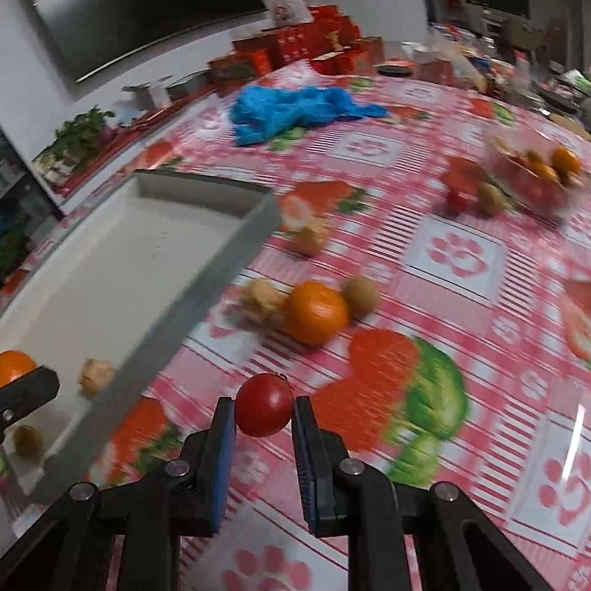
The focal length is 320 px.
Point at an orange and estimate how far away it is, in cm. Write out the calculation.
Location: (316, 309)
Edge pixels: (287, 300), (343, 328)
Span in pixels = sqrt((343 - 287)^2 + (328 - 300)^2) = 63 px
Actual span: about 3.5 cm
Depth = focal length * actual span / span in pixels = 320 * 3.5 / 63 = 17.8 cm
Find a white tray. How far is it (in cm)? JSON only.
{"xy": [121, 293], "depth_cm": 25.9}
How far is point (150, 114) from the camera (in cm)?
140.8
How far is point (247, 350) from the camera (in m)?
0.201
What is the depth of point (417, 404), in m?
0.154
